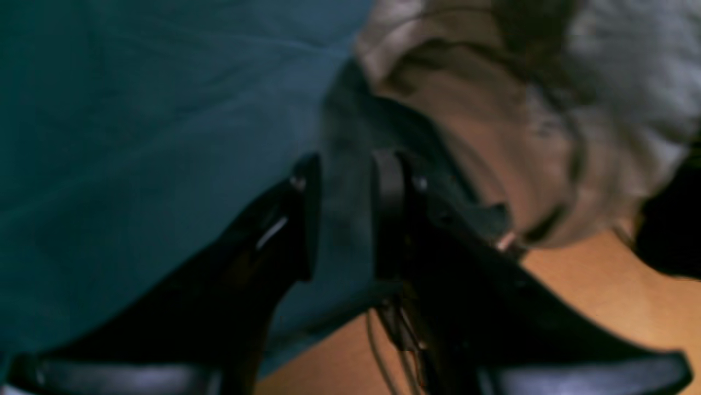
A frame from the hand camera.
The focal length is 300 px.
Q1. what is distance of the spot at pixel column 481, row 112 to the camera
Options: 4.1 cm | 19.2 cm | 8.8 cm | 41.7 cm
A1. 19.2 cm

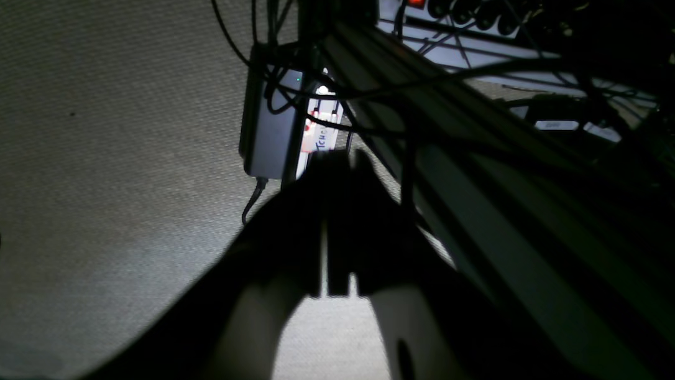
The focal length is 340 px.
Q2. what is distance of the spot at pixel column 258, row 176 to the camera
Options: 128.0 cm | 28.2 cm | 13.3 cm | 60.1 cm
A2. 60.1 cm

